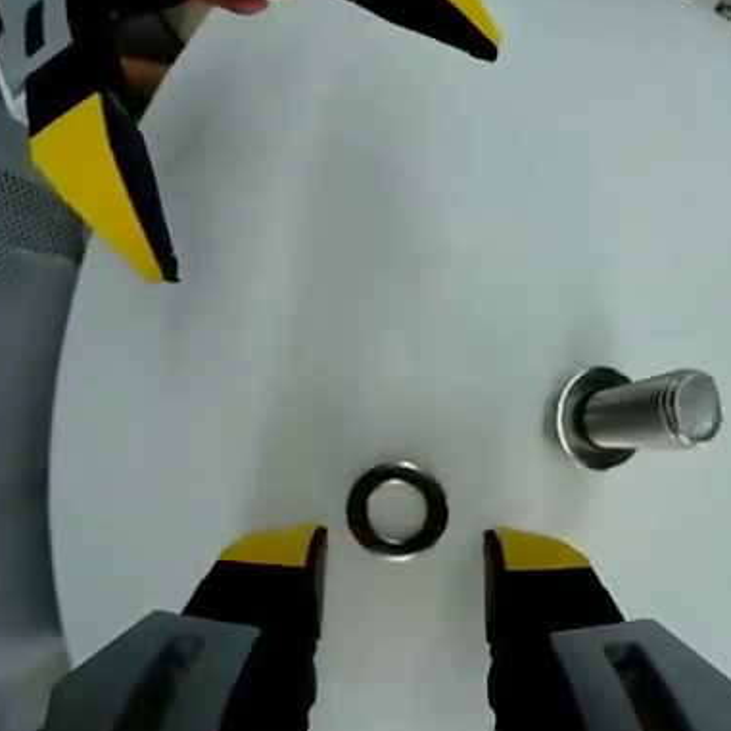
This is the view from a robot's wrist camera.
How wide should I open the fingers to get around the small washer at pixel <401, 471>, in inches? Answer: 1.4 inches
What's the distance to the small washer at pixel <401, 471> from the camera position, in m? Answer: 0.136 meters
